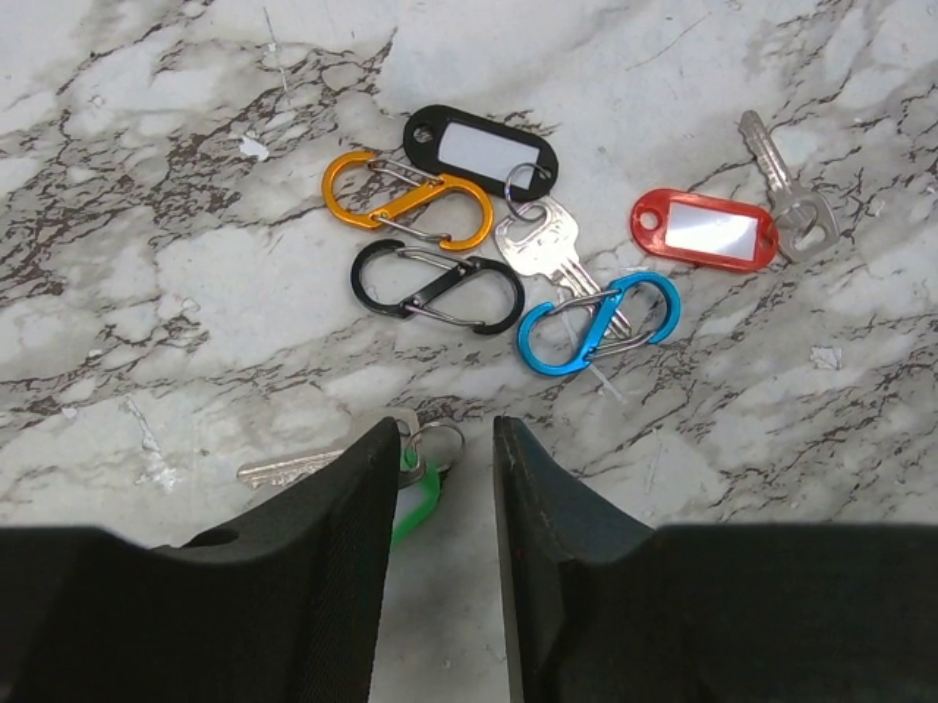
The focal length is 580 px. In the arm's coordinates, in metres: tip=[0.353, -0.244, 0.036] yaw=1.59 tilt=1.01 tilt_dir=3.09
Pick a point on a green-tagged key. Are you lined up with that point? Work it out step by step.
Green-tagged key: pixel (418, 498)
Spot straight below the gripper: (441, 430)
Offset right in the image ≈ -0.006 m
Offset up in the image ≈ -0.019 m
Image right, in the arm's axes = (cos(yaw), sin(yaw)) = (cos(1.59), sin(1.59)) = (-0.019, 1.000)
Image up, in the arm's axes = (-sin(yaw), cos(yaw)) = (-1.000, -0.019)
Move = offset right × image right + offset up × image up = -0.006 × (-0.019, 1.000) + (-0.019) × (-1.000, -0.019) = (0.019, -0.006) m
Goal = tip + move = (0.353, -0.244) + (0.019, -0.006) = (0.372, -0.250) m
Distance to move = √(0.019² + (-0.006)²) = 0.01992 m
Lined up (within 0.02 m)? 0.01992 < 0.02, so yes
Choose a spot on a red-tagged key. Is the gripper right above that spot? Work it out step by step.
Red-tagged key: pixel (704, 232)
Spot straight below the gripper: (441, 430)
Offset right in the image ≈ 0.084 m
Offset up in the image ≈ 0.062 m
Image right, in the arm's axes = (cos(yaw), sin(yaw)) = (cos(1.59), sin(1.59)) = (-0.019, 1.000)
Image up, in the arm's axes = (-sin(yaw), cos(yaw)) = (-1.000, -0.019)
Move = offset right × image right + offset up × image up = 0.084 × (-0.019, 1.000) + 0.062 × (-1.000, -0.019) = (-0.064, 0.083) m
Goal = tip + move = (0.353, -0.244) + (-0.064, 0.083) = (0.289, -0.161) m
Distance to move = √((-0.064)² + 0.083²) = 0.105 m
Lined up (within 0.02 m)? 0.105 ≥ 0.02, so no
